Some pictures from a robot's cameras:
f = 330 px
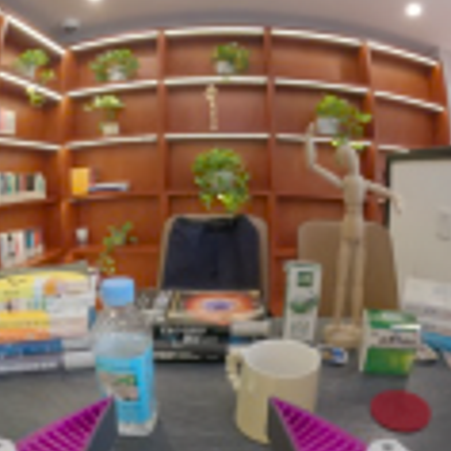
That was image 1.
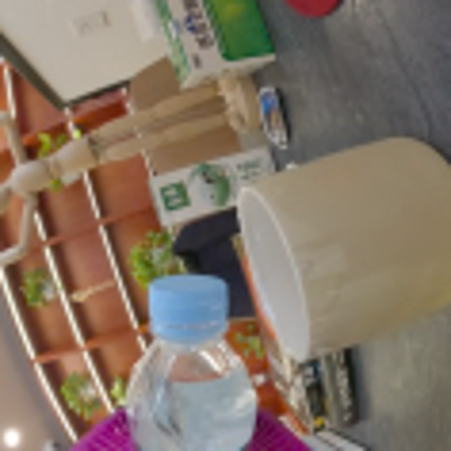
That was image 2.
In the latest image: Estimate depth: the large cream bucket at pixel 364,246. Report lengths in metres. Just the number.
0.11
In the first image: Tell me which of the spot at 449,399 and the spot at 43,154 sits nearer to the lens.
spot at 449,399
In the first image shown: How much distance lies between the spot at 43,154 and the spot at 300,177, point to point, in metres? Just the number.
2.09
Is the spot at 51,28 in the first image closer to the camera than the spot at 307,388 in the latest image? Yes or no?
No
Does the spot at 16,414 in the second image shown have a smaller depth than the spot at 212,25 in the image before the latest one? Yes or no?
Yes
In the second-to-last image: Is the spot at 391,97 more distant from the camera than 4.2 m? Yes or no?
No
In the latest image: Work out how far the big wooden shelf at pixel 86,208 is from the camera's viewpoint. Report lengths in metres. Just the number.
2.28
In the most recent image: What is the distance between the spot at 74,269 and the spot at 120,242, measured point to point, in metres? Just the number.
0.41
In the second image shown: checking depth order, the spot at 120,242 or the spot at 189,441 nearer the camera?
spot at 189,441
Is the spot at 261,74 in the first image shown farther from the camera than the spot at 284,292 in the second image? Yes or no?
Yes
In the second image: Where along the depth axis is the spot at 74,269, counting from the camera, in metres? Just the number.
2.27
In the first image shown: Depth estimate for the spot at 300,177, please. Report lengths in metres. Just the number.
2.53
